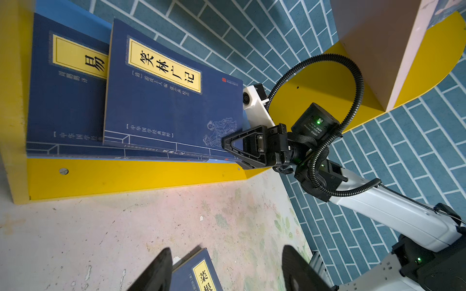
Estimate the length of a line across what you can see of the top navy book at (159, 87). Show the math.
Real span ~ 18.1 cm
Edge pixels: (107, 81), (242, 98)
Span in the image = sqrt((242 - 107)**2 + (98 - 81)**2) = 136 px
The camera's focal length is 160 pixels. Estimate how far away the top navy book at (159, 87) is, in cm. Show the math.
Depth = focal length * real span / span in the image = 160 * 18.1 / 136 = 21.3 cm
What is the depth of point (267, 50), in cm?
56.9
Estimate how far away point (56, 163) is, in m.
0.24
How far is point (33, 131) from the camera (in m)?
0.13
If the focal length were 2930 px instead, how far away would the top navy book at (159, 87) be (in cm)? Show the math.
Depth = focal length * real span / span in the image = 2930 * 18.1 / 136 = 389.9 cm
